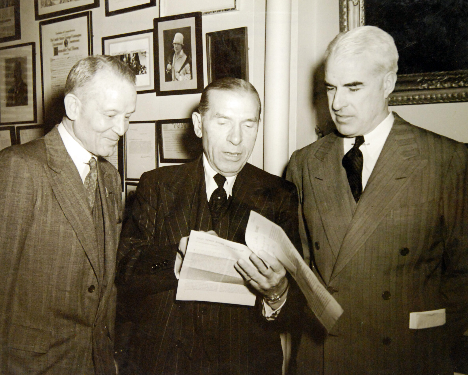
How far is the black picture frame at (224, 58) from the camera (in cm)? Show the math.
Endpoints: (245, 26), (245, 80)
Actual size ≈ 36.9 cm
Size in pixels = 80 - 26 = 54 px
Focal length ≈ 320 px
Distance from the camera = focal length × actual size / size in pixels = 320 × 36.9 / 54 = 218.7 cm
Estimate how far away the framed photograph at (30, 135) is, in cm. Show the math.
Endpoints: (16, 135), (44, 132)
Actual size ≈ 27.2 cm
Size in pixels = √((44 - 16)² + (135 - 132)²) = 28 px
Distance from the camera = focal length × actual size / size in pixels = 320 × 27.2 / 28 = 310.9 cm
